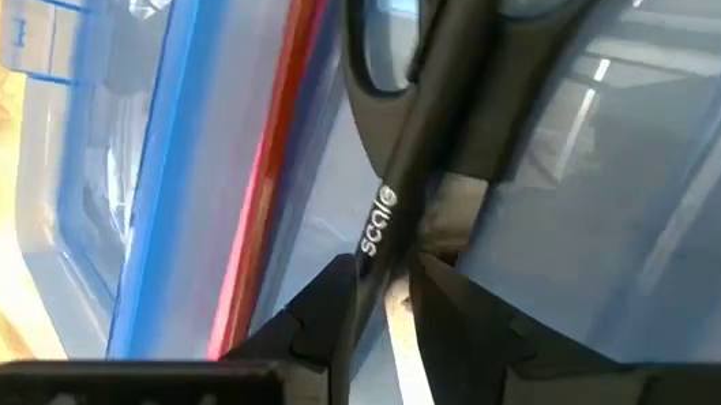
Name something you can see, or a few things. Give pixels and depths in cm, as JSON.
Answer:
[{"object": "silver blade", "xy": [409, 364], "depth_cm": 11.7}, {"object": "red pen", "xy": [271, 180], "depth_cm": 13.6}]

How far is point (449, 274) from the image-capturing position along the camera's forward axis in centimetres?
9.1

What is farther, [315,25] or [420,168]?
[315,25]

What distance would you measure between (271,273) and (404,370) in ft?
0.182

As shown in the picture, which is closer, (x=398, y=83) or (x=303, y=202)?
(x=398, y=83)

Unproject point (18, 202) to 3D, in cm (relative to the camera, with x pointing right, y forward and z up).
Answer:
(-20.5, 25.6, 0.0)

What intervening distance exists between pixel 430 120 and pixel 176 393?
0.078 m

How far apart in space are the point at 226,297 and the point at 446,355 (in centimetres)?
8.8

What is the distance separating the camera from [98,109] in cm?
20.4

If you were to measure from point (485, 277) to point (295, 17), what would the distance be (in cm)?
8.7

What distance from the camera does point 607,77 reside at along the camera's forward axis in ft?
0.313

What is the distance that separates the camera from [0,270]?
0.286 m

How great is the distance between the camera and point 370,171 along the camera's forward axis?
12.6cm

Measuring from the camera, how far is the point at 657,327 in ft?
0.309

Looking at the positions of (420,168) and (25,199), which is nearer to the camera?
(420,168)

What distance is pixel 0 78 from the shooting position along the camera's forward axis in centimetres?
26.6

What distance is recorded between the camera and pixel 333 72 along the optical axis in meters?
0.130

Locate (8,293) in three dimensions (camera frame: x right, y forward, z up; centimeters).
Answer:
(-23.1, 28.1, -6.0)
